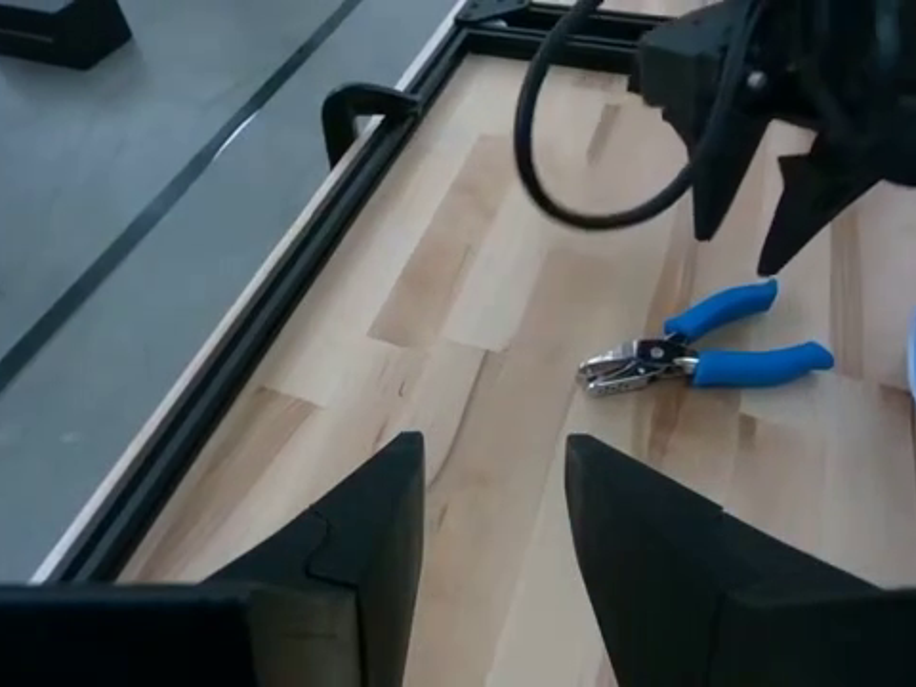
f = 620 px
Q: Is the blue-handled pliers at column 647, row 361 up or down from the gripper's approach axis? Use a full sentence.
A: To aim directly at the blue-handled pliers at column 647, row 361, the end effector must shift, in its own frame, down.
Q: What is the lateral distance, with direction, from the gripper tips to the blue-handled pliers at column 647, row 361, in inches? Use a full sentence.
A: The left/right gap between the gripper fingers and the blue-handled pliers at column 647, row 361 measures 4.1 inches to the right.
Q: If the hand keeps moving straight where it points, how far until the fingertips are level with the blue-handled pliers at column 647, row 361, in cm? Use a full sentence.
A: The forward offset of the blue-handled pliers at column 647, row 361 from the gripper's fingertips along the tool axis is 22.2 centimeters.
